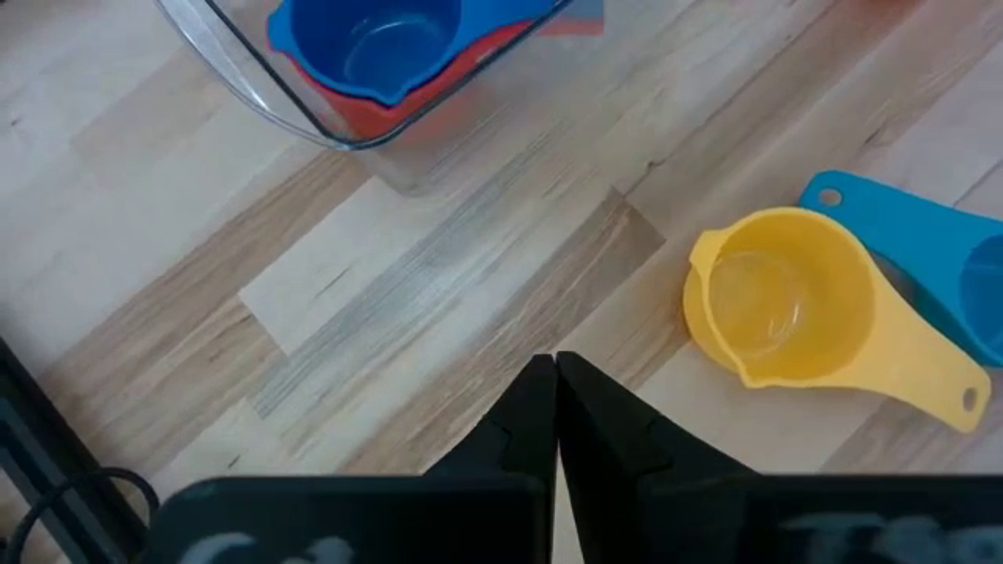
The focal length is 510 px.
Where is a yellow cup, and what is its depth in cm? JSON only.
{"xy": [803, 320], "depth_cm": 25.2}
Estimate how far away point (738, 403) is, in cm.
25.2
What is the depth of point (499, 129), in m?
0.275
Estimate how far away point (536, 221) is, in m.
0.267
